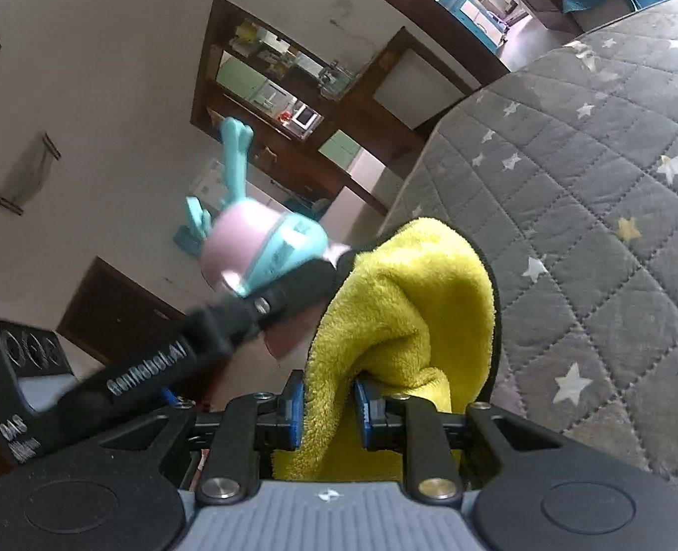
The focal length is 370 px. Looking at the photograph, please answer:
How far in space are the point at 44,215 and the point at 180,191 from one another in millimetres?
1708

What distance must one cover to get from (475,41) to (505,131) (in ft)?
7.439

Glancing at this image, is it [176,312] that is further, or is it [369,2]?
[176,312]

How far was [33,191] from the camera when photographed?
2592mm

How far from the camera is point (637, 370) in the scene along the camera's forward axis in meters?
0.151

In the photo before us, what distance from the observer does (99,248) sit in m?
3.767

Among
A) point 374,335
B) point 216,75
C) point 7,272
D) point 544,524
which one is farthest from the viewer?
point 216,75

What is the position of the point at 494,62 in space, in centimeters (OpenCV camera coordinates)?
(108.0, -148.0, 210.0)

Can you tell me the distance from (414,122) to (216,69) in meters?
2.241

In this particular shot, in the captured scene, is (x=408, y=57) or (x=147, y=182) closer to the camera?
(x=408, y=57)

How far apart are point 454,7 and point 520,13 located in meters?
0.881

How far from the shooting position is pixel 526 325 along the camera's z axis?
9.59 inches

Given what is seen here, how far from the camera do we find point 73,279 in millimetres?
3637

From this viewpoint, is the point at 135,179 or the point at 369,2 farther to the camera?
the point at 135,179

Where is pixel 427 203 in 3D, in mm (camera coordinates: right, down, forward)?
(120, -98, 493)

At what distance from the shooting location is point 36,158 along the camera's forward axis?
2.354m

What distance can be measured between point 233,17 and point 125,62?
1.140 metres

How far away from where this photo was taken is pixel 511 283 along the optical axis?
28.2 cm

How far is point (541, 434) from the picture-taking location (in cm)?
6.8

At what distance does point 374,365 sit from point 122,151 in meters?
4.843

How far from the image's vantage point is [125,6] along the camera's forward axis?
2.065m

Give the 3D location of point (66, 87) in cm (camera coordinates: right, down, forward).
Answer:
(-222.6, -160.4, 215.9)

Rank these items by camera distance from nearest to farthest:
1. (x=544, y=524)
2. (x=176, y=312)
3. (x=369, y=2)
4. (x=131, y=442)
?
(x=544, y=524), (x=131, y=442), (x=369, y=2), (x=176, y=312)
